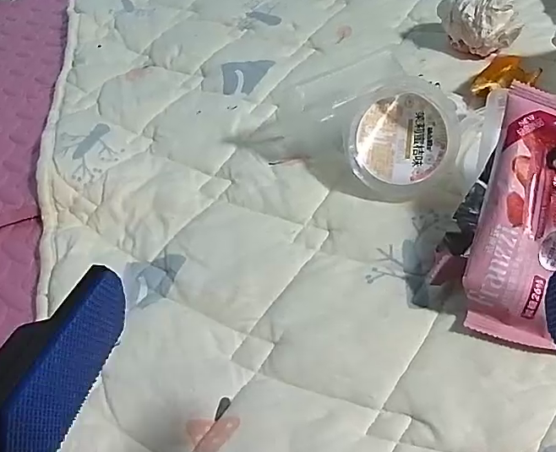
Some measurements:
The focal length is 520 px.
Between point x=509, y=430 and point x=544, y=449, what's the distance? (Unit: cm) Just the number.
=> 2.0
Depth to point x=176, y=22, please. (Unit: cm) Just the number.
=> 47.8
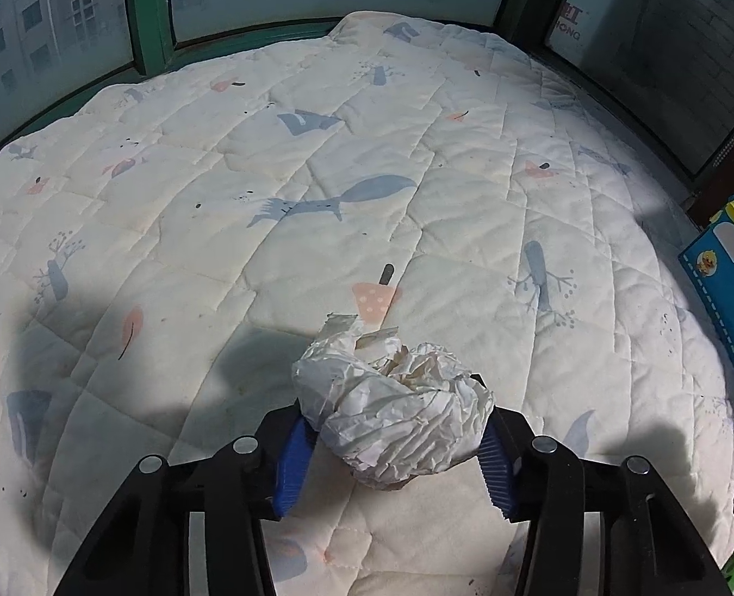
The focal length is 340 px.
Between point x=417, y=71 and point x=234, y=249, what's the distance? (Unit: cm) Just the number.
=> 28.3
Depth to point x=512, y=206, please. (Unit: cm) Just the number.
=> 20.7
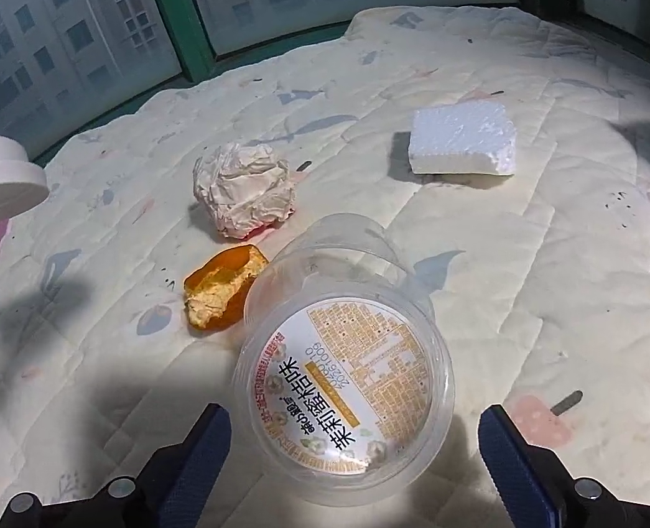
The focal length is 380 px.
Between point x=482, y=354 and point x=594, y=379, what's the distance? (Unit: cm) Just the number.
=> 4.9
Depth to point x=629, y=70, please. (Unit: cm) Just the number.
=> 30.8
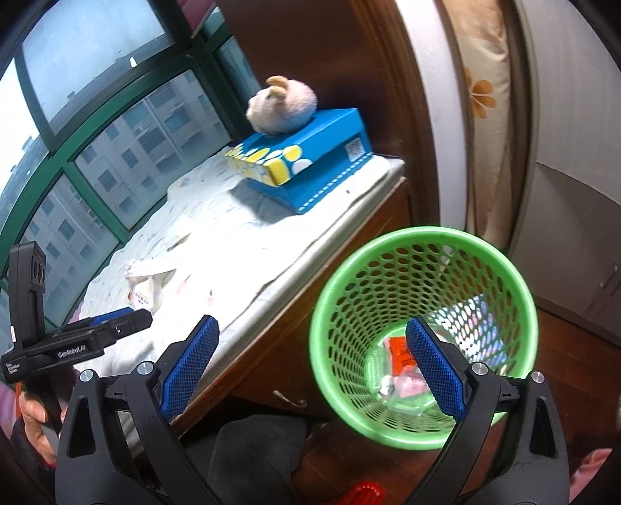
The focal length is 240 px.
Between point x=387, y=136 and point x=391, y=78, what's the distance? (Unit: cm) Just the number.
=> 9.5
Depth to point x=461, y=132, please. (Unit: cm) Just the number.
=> 49.3
